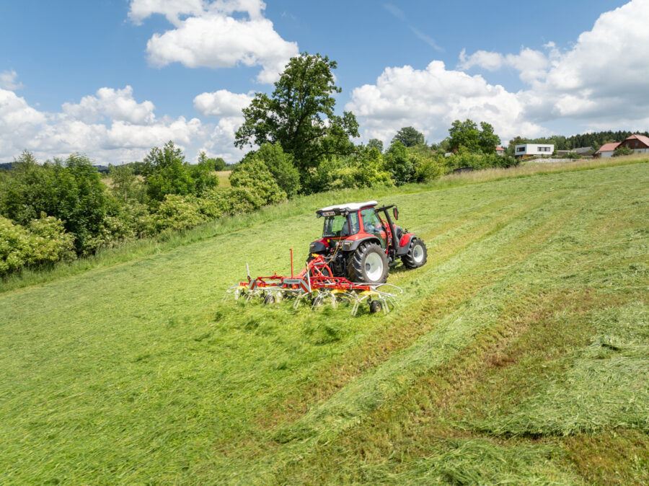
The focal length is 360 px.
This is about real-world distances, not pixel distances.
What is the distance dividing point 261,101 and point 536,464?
39.6 metres

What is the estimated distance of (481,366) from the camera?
407cm

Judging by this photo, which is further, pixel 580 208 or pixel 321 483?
pixel 580 208

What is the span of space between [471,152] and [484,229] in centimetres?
6067

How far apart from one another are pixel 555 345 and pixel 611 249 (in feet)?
15.3

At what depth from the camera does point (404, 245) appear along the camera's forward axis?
8.54 metres

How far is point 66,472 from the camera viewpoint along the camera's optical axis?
3.26 meters

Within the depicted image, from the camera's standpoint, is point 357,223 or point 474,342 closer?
point 474,342

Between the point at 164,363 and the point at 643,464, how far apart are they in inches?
211

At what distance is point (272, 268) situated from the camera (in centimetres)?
1091

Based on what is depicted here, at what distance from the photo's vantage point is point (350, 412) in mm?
3586

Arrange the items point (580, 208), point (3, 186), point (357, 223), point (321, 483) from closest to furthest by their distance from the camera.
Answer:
point (321, 483) → point (357, 223) → point (580, 208) → point (3, 186)

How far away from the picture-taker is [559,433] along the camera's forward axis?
2.88 meters

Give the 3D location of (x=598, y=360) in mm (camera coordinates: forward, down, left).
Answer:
(3688, 1188, -2776)

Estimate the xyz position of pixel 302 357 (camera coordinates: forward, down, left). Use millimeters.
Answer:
(4980, 1566, 301)

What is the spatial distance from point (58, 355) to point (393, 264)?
7178 millimetres

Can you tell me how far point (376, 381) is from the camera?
4031 mm

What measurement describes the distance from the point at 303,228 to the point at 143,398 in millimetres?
14333

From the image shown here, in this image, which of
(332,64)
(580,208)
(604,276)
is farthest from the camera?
(332,64)

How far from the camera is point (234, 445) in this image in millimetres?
3424

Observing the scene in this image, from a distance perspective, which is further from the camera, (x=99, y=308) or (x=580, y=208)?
(x=580, y=208)

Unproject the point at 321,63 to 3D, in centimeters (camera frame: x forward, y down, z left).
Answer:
(3603, -1776, 32)

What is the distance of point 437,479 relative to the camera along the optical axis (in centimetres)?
262
